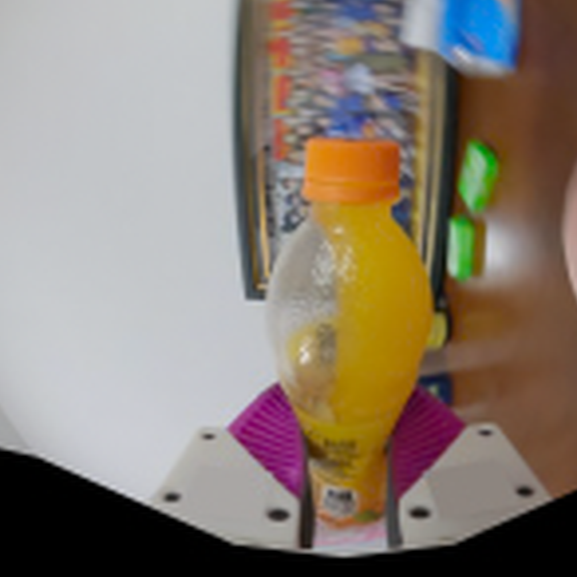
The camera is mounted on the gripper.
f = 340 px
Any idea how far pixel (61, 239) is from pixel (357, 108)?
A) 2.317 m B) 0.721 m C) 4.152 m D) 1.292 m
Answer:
B)
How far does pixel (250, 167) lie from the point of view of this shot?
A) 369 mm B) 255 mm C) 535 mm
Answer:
C)
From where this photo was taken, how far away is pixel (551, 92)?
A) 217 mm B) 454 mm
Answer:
A)
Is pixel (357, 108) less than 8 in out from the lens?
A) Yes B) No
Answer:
B)
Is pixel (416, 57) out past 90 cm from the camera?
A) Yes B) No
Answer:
B)
